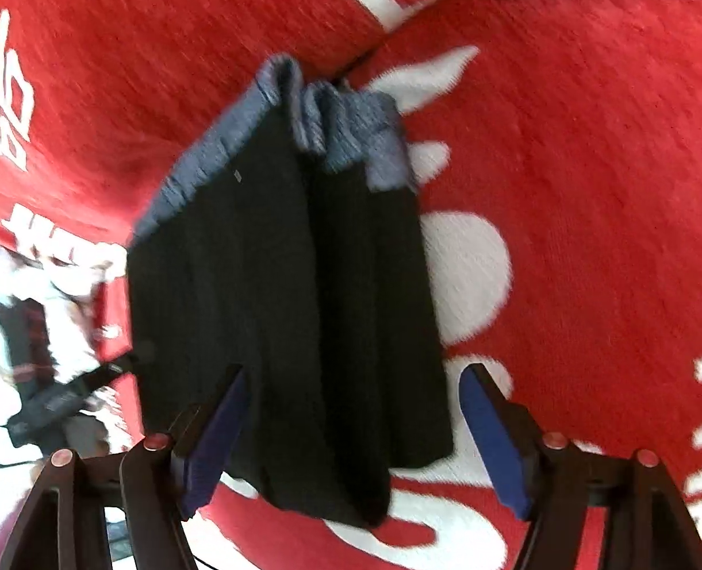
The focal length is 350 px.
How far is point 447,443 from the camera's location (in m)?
0.131

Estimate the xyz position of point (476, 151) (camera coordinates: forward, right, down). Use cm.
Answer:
(14.6, 5.7, -6.1)

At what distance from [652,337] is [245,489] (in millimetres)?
326

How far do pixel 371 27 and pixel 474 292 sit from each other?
0.134 m

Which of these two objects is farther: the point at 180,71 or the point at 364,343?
the point at 180,71

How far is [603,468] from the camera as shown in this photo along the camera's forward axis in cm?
6.1

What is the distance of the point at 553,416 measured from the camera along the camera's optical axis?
0.120 m

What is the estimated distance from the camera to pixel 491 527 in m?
0.132

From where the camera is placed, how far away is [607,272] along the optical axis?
111 millimetres

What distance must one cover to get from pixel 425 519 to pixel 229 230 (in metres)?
0.178

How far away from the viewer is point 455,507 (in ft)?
0.477

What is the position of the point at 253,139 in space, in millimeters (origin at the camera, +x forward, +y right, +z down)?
(140, -43, -63)

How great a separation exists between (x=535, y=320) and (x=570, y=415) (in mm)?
43

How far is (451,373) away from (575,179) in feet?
0.329

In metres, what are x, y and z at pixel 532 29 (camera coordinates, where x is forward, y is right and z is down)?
(0.123, 0.089, -0.126)

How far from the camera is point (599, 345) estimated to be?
0.111 m

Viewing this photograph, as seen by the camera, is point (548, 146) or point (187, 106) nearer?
point (548, 146)

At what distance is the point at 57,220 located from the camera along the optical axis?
1.507ft

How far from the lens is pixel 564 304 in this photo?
0.399 feet

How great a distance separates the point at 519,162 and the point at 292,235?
0.100 m

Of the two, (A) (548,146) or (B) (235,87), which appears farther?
(B) (235,87)
